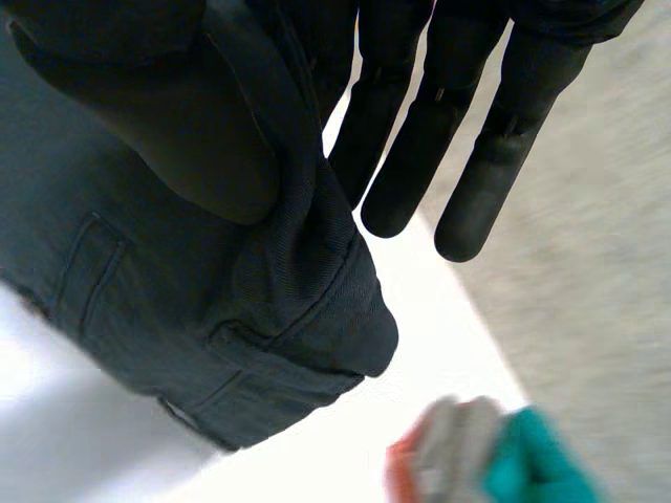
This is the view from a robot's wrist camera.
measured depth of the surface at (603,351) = 710 millimeters
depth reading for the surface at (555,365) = 771 millimeters
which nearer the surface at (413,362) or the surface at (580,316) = the surface at (413,362)
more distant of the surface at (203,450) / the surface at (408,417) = the surface at (408,417)
